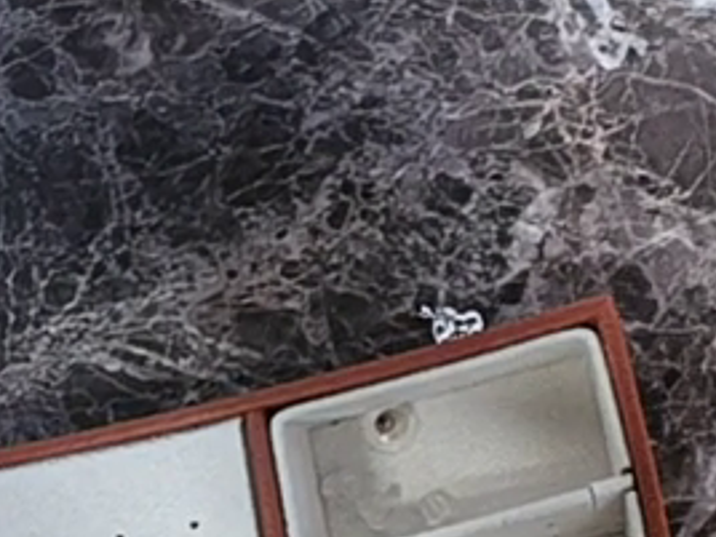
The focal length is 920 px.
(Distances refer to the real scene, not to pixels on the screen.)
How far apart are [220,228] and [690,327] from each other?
9.3 cm

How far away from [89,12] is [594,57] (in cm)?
11.6

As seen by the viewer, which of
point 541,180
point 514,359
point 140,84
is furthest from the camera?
point 140,84

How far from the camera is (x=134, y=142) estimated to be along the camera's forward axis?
0.633ft

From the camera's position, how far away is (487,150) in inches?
6.82

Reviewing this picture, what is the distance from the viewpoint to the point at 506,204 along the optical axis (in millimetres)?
170

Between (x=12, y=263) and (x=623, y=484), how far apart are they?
0.446ft

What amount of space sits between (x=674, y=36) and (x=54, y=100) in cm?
13.6

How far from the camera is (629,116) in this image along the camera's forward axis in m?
0.168

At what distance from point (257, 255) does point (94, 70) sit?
0.203ft

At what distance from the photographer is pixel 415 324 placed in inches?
6.65

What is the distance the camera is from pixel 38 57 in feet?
0.674

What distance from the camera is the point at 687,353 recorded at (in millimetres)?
156

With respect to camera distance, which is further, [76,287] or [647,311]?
[76,287]

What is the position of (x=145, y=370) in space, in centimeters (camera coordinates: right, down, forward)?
(-4.2, 2.0, 17.9)

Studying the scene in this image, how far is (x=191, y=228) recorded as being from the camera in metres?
0.184

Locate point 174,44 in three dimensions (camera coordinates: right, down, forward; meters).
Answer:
(-0.040, -0.050, 0.196)

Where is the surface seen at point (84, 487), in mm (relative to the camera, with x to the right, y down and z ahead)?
(-47, 39, 152)

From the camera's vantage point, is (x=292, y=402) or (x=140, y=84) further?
(x=140, y=84)

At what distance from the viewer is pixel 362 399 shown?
14.5 centimetres

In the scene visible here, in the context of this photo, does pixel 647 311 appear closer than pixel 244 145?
Yes

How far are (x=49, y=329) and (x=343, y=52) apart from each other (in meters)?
0.085

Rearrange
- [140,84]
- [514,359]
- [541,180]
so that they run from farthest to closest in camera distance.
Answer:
1. [140,84]
2. [541,180]
3. [514,359]
